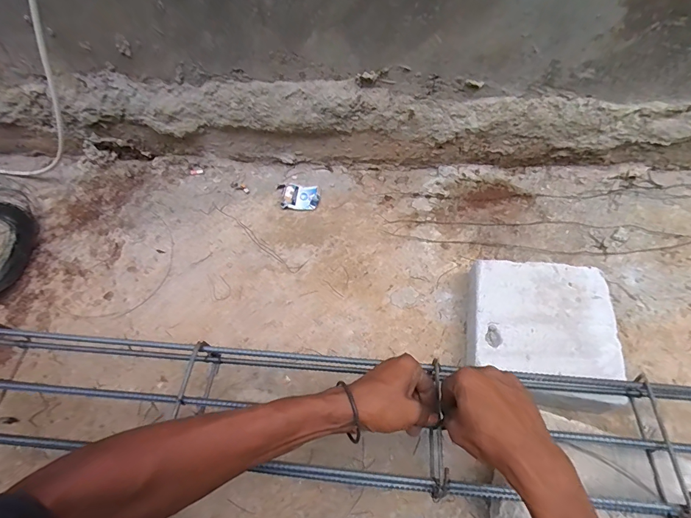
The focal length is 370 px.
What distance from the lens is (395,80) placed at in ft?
2.25

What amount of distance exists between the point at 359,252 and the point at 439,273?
0.522 feet

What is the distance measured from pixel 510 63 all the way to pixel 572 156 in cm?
26.7

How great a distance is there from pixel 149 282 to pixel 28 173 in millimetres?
508

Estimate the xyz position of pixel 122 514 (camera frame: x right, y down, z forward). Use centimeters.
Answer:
(-16.7, 19.2, 28.0)

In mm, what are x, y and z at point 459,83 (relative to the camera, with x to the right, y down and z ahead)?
(209, -321, 684)

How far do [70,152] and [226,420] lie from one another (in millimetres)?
922

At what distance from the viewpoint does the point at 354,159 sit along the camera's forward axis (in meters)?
0.84

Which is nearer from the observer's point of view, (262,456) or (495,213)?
(262,456)

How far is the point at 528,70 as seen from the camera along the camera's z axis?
655 millimetres

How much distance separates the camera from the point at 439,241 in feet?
2.45

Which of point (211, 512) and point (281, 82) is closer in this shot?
point (211, 512)

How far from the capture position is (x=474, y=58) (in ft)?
2.10

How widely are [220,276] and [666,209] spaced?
0.90 m

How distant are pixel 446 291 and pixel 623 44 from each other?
491mm

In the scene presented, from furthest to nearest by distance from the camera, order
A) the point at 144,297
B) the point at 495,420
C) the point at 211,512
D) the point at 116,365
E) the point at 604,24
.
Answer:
1. the point at 144,297
2. the point at 116,365
3. the point at 604,24
4. the point at 211,512
5. the point at 495,420

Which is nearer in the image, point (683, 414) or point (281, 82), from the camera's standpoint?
point (683, 414)

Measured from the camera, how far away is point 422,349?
0.63 metres

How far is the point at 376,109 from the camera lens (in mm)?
722

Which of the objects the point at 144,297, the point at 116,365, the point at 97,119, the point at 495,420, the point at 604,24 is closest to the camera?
the point at 495,420

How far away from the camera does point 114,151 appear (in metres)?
0.90

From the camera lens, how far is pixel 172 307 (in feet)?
2.33

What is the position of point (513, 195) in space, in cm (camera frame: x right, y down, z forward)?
(35.2, -13.2, 78.3)
